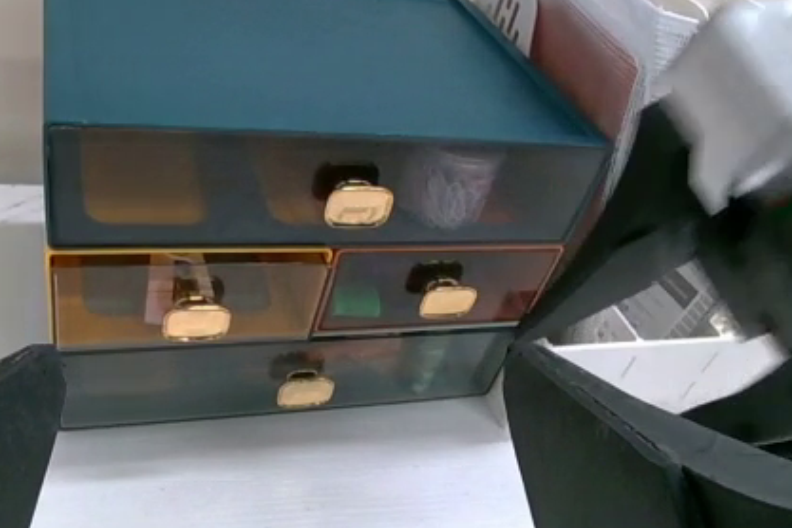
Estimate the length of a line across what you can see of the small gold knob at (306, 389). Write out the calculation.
Real size ≈ 3.7 cm
Opposite edges: (280, 389), (333, 389)
Size in the image = 333 - 280 = 53 px
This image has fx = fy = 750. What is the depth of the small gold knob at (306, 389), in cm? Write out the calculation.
Distance from the camera = focal length · real size / size in the image = 750 · 3.7 / 53 = 52.4 cm
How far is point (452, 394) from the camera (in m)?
0.581
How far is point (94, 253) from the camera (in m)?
0.399
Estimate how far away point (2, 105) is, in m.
0.660
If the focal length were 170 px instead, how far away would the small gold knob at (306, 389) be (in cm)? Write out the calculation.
Distance from the camera = focal length · real size / size in the image = 170 · 3.7 / 53 = 11.9 cm
